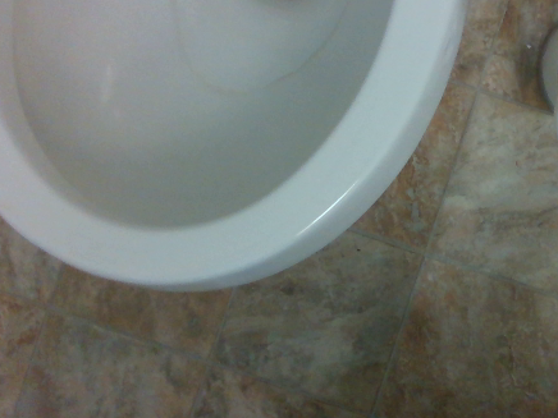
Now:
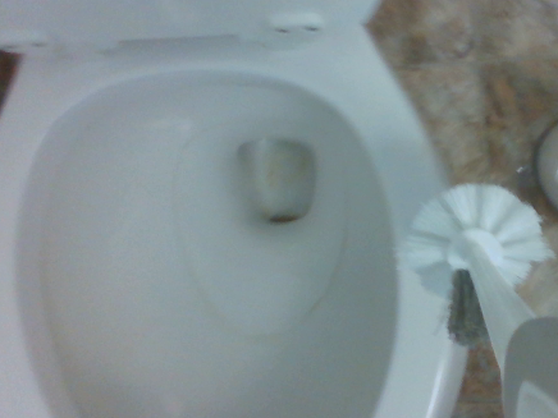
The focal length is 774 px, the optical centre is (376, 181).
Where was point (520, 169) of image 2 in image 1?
[528, 45]
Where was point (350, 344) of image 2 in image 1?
[308, 113]
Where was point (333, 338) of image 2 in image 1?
[294, 105]
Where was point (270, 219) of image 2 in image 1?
out of view
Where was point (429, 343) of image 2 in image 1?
[387, 114]
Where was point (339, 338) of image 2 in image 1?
[300, 106]
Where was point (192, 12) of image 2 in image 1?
out of view
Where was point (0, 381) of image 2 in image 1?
out of view
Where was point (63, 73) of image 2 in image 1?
out of view
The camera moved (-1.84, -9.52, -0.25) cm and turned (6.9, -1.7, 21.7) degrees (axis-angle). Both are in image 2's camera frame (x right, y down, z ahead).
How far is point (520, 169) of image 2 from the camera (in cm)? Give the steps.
Match in image 1: (528, 45)
Lens distortion: small
With the camera's turn undone = (528, 45) rotated by (-6.9, 1.7, -21.7) degrees = (505, 87)
Disparity in y = 87 − 169 = -82 px
Pixels from centre = 87 − 181 = -94 px
Depth = (focal length × move down − pixels from centre × move ahead) / disparity = (774 × (-9.52) − (-94) × (-0.25)) / (-82) = (-7368.48 − 23.5) / (-82) = -7391.98 / (-82) = 90.1 cm
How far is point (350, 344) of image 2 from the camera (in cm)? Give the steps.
Match in image 1: (308, 113)
Lens distortion: small
With the camera's turn undone = (308, 113) rotated by (-6.9, 1.7, -21.7) degrees = (328, 230)
Disparity in y = 230 − 344 = -114 px
Pixels from centre = 230 − 181 = 49 px
Depth = (focal length × move down − pixels from centre × move ahead) / disparity = (774 × (-9.52) − 49 × (-0.25)) / (-114) = (-7368.48 − (-12.25)) / (-114) = -7356.23 / (-114) = 64.5 cm
